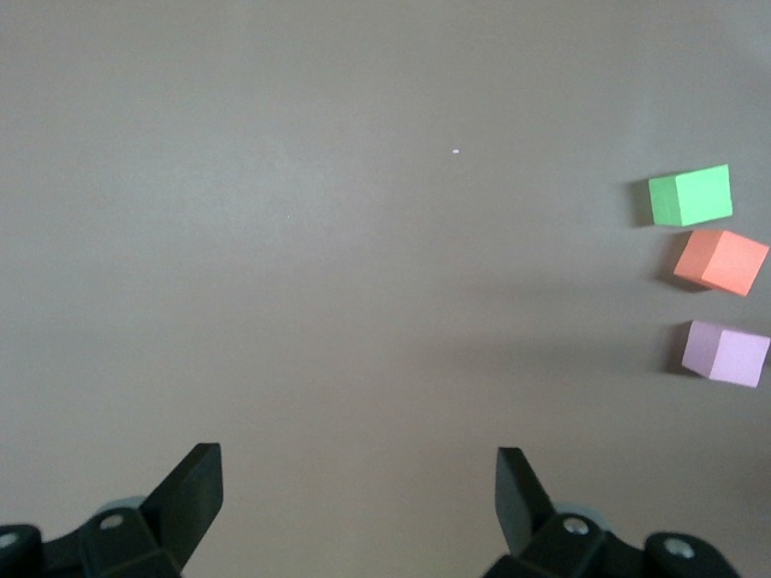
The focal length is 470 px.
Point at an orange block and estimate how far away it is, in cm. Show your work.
Location: (718, 259)
Opposite edges: (711, 287), (732, 233)
Span in pixels = sqrt((732 - 711)^2 + (287 - 233)^2) = 58 px
Actual span: about 6.7 cm
Distance = focal length * actual span / span in pixels = 470 * 6.7 / 58 = 54.3 cm
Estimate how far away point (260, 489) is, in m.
0.67
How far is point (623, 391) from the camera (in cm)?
63.7
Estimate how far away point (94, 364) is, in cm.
65.5
